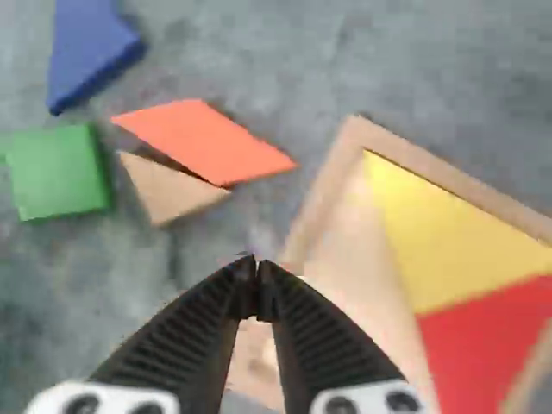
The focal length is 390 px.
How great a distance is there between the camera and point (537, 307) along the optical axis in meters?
0.16

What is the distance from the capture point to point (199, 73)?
0.16 meters

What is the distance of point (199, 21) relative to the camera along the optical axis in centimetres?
16.3

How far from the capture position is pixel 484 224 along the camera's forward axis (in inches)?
6.19

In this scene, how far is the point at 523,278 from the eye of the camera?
6.24 inches

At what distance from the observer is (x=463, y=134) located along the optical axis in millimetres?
165

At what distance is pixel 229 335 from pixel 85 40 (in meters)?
0.13

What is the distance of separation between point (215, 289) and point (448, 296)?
10.0 centimetres

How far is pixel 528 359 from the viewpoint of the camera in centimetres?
16.0

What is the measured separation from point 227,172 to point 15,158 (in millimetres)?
84

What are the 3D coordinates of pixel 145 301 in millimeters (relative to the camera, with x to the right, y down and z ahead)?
(-59, 40, 166)

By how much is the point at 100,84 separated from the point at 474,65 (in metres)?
0.16

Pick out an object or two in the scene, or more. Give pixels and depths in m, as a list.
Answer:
- red triangle [487,344]: 0.160 m
- yellow triangle [439,238]: 0.157 m
- purple triangle [87,44]: 0.153 m
- square wooden tray [324,185]: 0.157 m
- tan triangle [164,191]: 0.156 m
- green square [56,168]: 0.154 m

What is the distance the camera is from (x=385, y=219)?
0.16 meters

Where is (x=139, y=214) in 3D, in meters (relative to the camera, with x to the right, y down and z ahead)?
(-0.061, 0.003, 0.164)
